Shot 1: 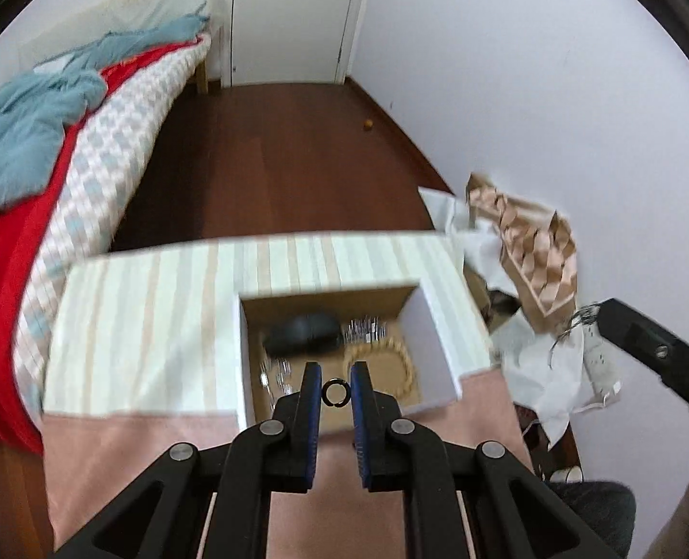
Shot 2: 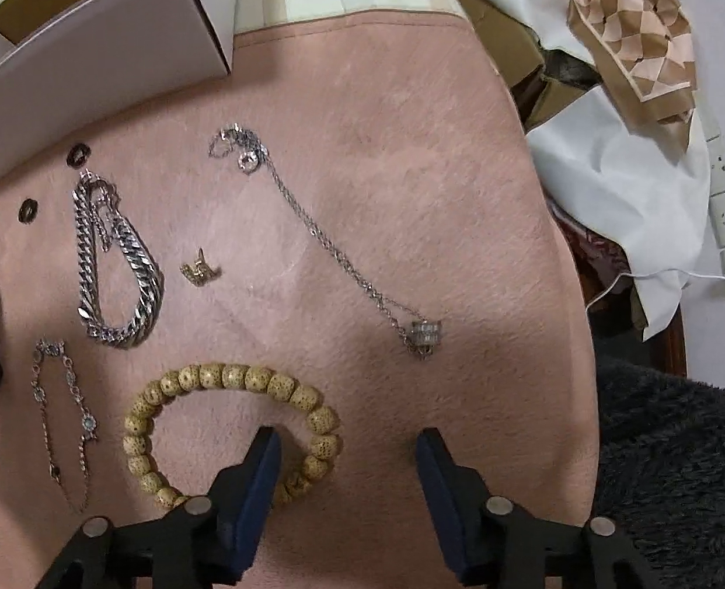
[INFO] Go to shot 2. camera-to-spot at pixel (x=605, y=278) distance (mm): 517
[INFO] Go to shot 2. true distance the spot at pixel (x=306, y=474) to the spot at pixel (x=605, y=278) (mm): 602
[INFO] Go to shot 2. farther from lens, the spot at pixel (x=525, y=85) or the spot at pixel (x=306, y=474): spot at pixel (x=525, y=85)
